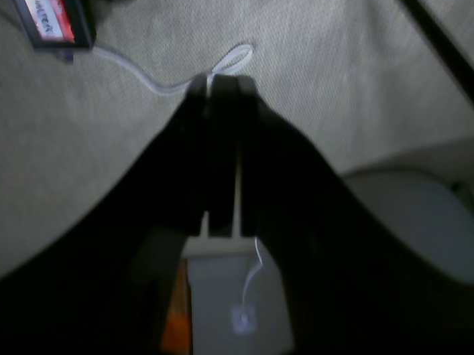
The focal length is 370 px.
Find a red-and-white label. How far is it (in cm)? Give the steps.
Location: (44, 2)
Opposite edges: (34, 21), (66, 10)
Span in pixels = √((66 − 34)² + (21 − 10)²) = 34 px
Physical span ≈ 5.1 cm
Depth = focal length × physical span / span in pixels = 370 × 5.1 / 34 = 55.5 cm
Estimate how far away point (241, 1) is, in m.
0.636
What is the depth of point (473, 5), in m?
0.695
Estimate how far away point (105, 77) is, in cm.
73.3
